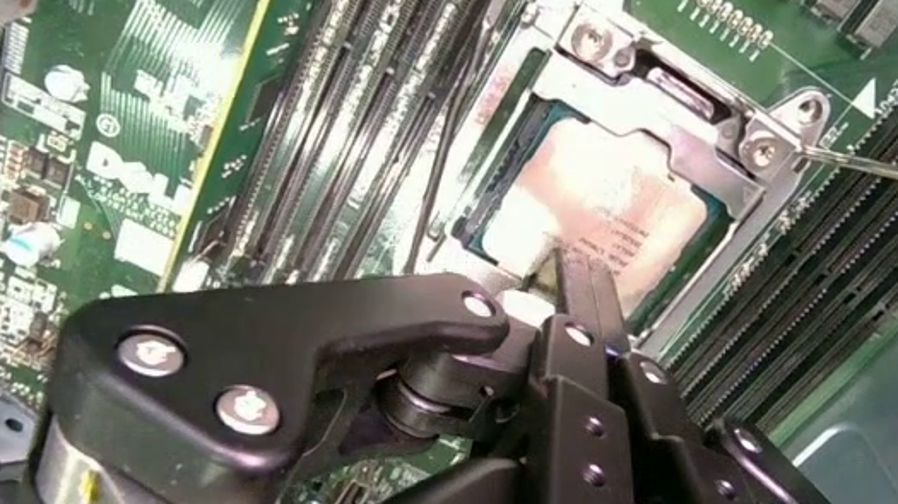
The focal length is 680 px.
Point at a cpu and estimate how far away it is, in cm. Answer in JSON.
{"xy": [611, 209], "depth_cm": 16.0}
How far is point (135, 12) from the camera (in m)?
0.147
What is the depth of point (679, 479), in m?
0.098
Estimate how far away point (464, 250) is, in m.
0.168
